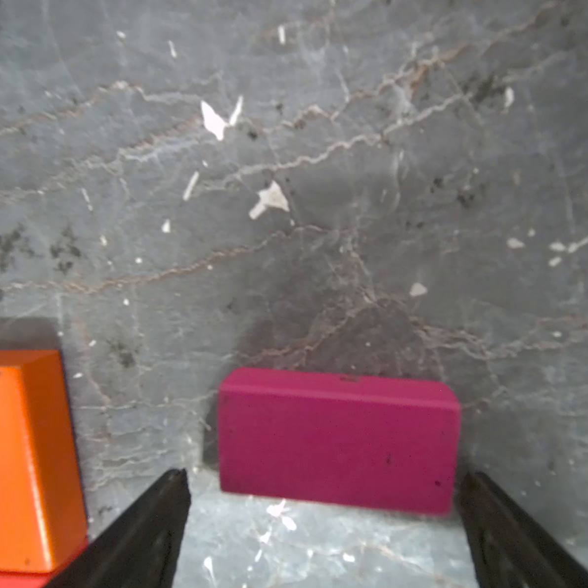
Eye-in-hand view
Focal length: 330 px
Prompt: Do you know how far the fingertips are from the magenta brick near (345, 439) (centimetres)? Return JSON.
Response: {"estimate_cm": 2.2}

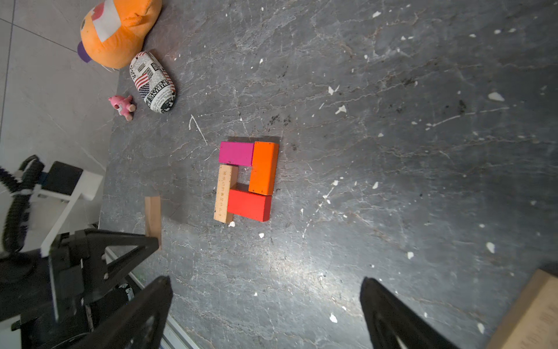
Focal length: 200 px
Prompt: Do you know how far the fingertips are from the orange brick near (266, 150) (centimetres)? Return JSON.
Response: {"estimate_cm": 16.3}

